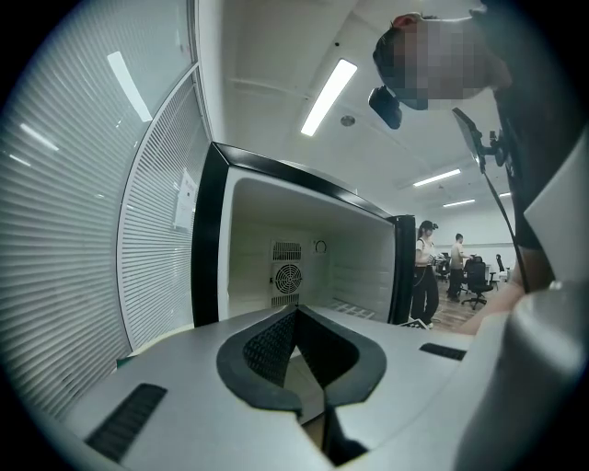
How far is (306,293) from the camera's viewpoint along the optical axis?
413mm

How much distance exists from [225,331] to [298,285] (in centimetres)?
34.2

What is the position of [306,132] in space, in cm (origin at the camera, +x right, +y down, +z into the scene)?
(15.1, -158.3, 180.5)

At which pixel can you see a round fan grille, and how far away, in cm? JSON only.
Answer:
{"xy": [286, 275], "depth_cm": 36.5}

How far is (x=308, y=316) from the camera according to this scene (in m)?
0.089

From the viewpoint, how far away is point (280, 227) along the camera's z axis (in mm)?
362

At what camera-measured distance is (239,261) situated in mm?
311

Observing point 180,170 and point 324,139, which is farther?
point 324,139

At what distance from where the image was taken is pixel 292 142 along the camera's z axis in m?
2.651

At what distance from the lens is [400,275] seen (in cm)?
30.2

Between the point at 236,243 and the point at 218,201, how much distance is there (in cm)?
21.8

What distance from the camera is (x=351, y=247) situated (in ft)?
1.354

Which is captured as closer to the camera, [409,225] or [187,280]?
[409,225]

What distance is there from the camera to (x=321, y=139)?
2.511 m

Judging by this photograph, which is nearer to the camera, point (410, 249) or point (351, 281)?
point (410, 249)

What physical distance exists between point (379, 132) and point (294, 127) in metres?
1.698

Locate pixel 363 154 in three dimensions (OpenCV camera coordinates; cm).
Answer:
(158.2, -195.1, 276.6)

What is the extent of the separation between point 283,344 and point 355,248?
367 mm
